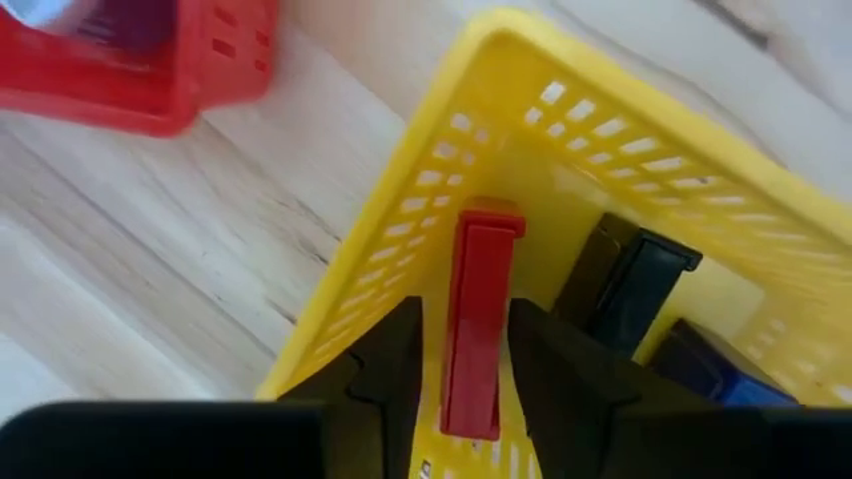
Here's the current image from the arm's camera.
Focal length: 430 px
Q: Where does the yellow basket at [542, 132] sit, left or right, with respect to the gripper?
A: right
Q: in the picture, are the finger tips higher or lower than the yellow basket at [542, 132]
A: lower
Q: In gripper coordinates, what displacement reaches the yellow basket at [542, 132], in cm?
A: 2.2 to the right, 4.2 up and 3.0 forward
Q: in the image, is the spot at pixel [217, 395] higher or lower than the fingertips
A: lower
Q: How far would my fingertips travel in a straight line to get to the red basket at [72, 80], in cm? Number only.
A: 11.4
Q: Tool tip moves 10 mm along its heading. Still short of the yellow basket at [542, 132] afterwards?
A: yes
